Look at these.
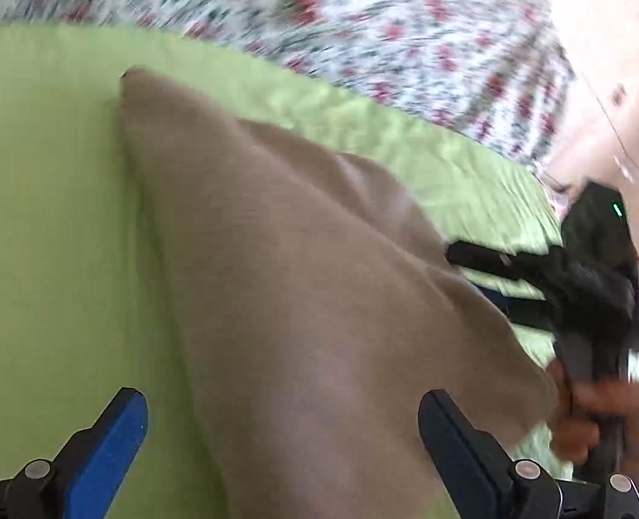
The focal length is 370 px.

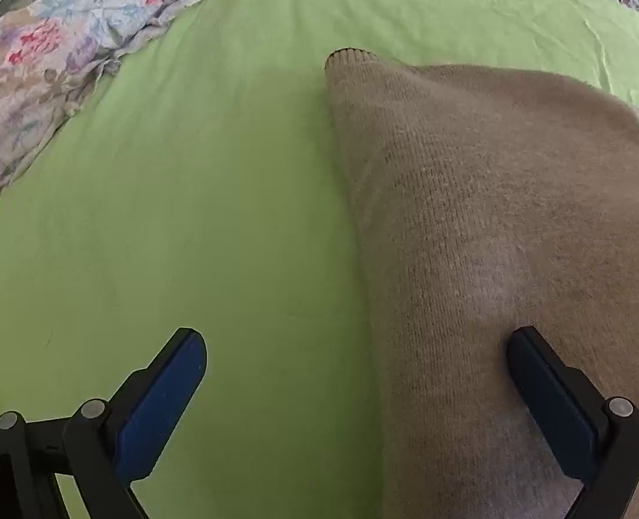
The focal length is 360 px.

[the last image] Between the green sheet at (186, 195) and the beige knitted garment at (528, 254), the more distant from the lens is the green sheet.
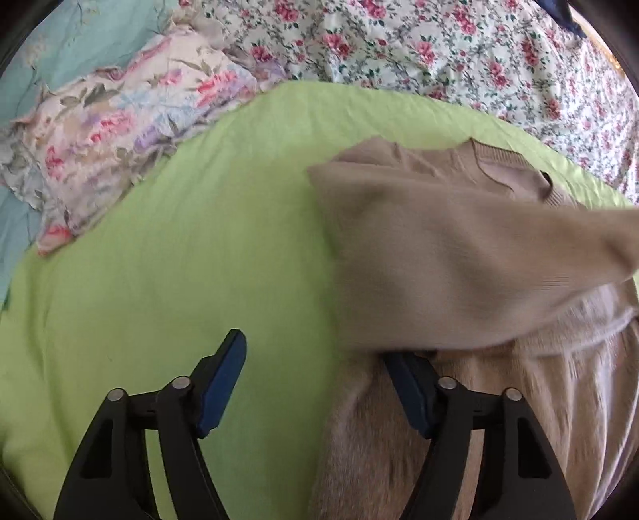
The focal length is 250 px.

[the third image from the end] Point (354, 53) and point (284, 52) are 9.9 centimetres apart.
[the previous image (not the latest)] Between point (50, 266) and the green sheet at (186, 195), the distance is 11.1 centimetres.
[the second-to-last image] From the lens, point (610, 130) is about 13.9 centimetres away.
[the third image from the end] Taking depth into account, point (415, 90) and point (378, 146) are 18.5 centimetres apart.
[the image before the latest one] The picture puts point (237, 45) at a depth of 26.4 centimetres.
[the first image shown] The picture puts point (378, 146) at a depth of 44.5 centimetres.
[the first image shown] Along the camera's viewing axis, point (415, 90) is 54.2 centimetres out.
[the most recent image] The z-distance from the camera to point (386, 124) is 27.1 centimetres.
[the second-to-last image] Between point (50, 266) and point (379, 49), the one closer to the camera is point (50, 266).
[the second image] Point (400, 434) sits 10.2 centimetres from the camera.
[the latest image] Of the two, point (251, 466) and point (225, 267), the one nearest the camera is point (251, 466).
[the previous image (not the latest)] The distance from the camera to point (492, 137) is 13.9 centimetres.
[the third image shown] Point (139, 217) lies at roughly 21.1 centimetres from the camera.
